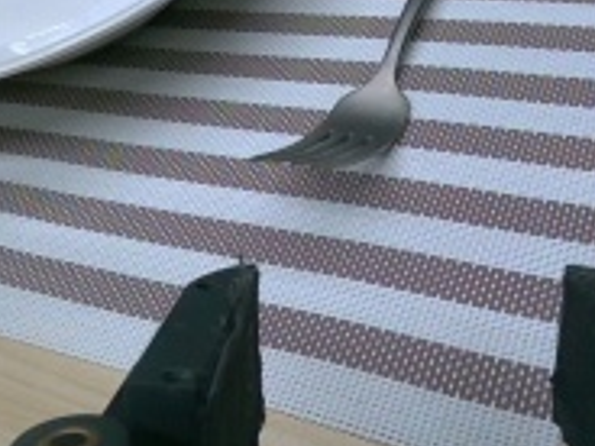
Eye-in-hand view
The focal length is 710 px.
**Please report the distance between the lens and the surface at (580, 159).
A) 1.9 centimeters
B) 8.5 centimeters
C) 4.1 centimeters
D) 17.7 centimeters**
D

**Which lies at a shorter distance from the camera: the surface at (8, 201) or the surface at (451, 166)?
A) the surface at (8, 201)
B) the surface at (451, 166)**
B

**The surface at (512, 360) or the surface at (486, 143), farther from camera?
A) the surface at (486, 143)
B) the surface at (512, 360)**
A

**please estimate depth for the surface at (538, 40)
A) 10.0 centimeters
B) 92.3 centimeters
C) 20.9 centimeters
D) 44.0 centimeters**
C

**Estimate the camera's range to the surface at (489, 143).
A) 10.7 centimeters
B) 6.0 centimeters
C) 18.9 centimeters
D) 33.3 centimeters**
C

